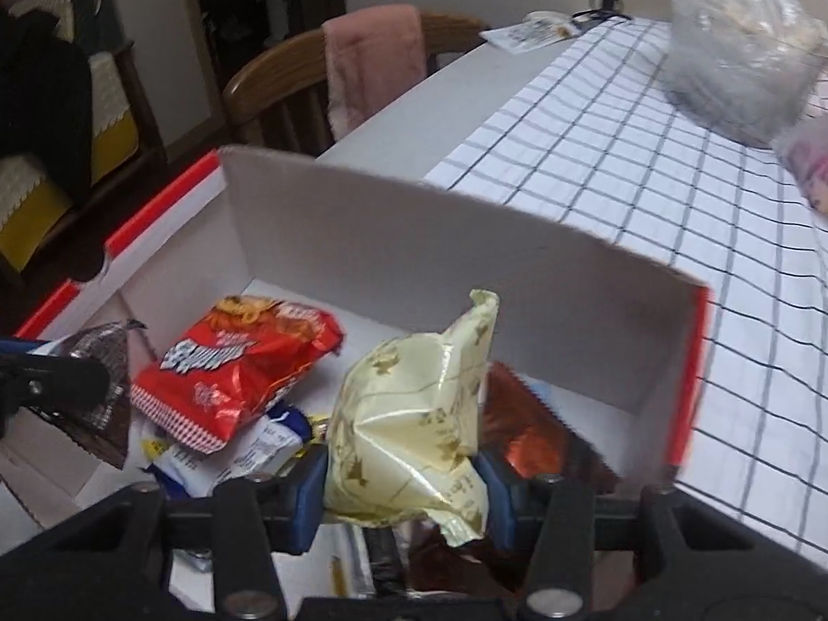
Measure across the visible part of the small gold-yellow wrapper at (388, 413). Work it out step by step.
Real size ≈ 3.6 cm
Endpoints: (334, 410), (478, 418)
Size in the image = √((478 - 334)² + (418 - 410)²) = 144 px
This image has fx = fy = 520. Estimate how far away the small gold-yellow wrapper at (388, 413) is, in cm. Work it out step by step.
Distance from the camera = focal length · real size / size in the image = 520 · 3.6 / 144 = 13.0 cm
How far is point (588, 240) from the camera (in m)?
0.21
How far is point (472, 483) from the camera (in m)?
0.12
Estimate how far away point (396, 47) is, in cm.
69.4
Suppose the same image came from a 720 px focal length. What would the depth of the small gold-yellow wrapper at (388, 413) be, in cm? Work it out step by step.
Distance from the camera = focal length · real size / size in the image = 720 · 3.6 / 144 = 18.0 cm
